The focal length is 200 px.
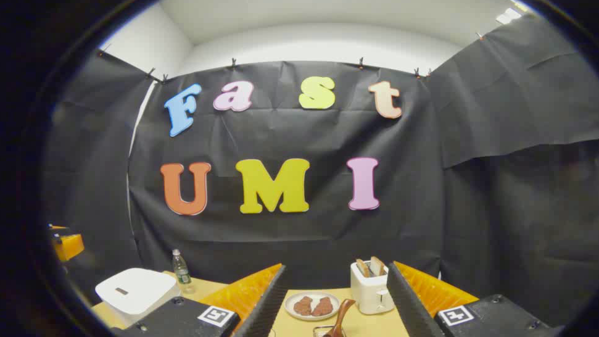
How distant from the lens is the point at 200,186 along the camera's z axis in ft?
3.16

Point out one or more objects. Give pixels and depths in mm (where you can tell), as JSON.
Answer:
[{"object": "white toaster", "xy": [371, 289], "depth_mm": 473}, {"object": "cooker", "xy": [136, 292]}]

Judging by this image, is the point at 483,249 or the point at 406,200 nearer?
the point at 483,249

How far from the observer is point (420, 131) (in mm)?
1012

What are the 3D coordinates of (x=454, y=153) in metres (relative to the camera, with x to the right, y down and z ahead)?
(0.816, -0.116, 0.825)

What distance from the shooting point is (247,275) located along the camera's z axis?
0.91 m

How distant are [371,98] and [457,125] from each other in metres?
0.53

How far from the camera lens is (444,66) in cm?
83.0

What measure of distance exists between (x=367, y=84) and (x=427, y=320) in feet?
4.20

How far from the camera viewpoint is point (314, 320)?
46.6 cm

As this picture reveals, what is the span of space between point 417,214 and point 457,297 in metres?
1.08

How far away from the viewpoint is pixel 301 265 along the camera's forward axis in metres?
0.94

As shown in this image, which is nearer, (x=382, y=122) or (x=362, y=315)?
(x=362, y=315)

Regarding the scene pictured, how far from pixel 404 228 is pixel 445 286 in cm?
106.0

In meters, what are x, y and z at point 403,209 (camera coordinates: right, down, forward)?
(0.572, 0.253, 0.977)

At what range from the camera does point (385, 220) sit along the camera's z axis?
3.214 ft

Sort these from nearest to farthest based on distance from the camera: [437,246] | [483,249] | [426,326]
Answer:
[426,326]
[483,249]
[437,246]

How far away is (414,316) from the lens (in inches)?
2.38
